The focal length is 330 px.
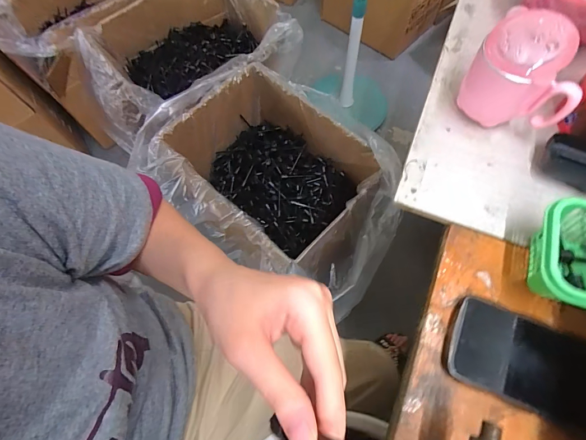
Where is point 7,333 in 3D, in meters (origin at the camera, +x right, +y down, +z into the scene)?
(-0.158, 0.063, 0.180)

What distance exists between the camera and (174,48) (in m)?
1.02

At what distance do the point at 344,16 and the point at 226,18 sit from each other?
1.883 ft

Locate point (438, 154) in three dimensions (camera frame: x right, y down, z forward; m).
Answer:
(0.174, -0.079, 0.390)

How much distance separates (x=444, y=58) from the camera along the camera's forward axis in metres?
0.45

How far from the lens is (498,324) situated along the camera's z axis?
30.4cm

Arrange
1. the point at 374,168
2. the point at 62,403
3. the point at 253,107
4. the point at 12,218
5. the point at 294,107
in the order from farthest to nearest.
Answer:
the point at 253,107 → the point at 294,107 → the point at 374,168 → the point at 62,403 → the point at 12,218

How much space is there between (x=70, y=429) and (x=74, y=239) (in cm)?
11.8

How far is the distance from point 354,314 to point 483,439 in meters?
0.81

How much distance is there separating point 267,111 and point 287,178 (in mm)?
232

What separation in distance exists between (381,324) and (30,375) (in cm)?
92.5

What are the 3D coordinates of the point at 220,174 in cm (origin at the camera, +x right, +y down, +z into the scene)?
(-20.6, -13.0, 92.9)

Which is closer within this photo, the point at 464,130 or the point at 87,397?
the point at 87,397

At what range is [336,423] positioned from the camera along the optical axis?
153 mm

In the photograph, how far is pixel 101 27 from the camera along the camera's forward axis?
933 millimetres

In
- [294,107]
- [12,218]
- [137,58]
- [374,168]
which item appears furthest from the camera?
[137,58]

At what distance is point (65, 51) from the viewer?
94.6 centimetres

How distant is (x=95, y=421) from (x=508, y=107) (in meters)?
0.47

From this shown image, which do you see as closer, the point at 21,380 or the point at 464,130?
the point at 21,380

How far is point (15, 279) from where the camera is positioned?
18.3cm

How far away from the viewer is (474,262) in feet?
1.09

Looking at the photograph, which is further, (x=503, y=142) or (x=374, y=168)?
(x=374, y=168)

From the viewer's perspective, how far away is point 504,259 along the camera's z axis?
0.33m
